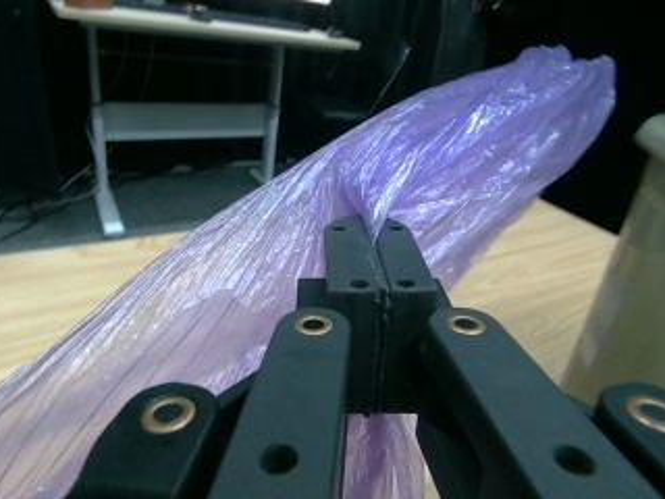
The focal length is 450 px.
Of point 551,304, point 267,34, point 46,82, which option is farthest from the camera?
point 267,34

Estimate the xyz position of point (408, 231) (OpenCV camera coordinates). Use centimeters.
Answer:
(1.9, -0.4, 11.1)

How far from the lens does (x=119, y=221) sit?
5.394 ft

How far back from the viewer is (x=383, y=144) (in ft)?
0.51

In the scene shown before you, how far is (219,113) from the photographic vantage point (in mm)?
1988

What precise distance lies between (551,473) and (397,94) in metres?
2.18

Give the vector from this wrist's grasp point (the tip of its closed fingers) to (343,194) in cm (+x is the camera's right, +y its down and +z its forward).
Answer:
(-0.5, -2.5, 2.7)

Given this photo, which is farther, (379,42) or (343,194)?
(379,42)

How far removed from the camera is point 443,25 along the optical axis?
1431 millimetres

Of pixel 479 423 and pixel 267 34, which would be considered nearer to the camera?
pixel 479 423

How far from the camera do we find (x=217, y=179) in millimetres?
2183

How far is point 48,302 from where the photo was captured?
1.065ft

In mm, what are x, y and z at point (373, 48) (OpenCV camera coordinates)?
(191, -951, 2135)

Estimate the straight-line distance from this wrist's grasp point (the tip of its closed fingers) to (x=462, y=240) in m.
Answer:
0.05

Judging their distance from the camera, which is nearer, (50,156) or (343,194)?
(343,194)

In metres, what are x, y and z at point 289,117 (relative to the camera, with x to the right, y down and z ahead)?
(-0.216, -0.665, 2.273)

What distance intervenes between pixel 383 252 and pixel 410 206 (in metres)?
0.05

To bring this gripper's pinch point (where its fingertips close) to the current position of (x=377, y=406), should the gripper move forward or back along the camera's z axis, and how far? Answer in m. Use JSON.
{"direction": "back", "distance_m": 0.026}

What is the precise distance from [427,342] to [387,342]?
0.01 meters

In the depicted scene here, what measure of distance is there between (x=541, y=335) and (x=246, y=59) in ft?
6.38

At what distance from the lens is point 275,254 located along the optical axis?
0.442 ft

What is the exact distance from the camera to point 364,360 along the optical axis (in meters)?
0.08

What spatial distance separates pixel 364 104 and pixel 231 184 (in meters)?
0.74

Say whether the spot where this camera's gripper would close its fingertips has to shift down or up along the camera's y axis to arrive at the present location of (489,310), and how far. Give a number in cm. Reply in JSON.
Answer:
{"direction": "down", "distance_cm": 4.9}

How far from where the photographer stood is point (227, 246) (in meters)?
0.14

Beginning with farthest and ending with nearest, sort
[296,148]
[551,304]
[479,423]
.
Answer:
[296,148] → [551,304] → [479,423]

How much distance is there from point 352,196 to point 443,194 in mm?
34
